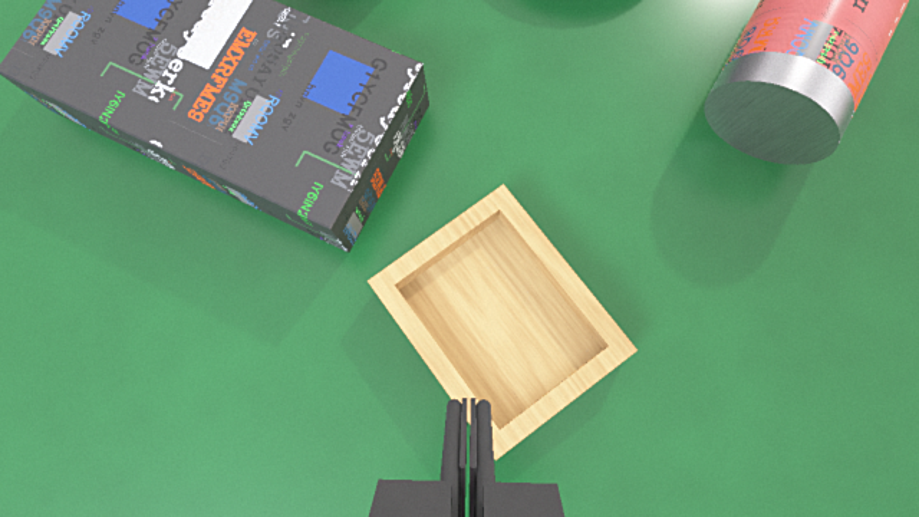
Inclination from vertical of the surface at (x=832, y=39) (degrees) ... 87 degrees
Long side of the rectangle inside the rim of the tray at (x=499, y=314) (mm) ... 74 mm
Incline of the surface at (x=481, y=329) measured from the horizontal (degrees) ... 0 degrees
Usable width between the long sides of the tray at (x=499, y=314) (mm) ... 56 mm
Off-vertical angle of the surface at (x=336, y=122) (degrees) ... 90 degrees
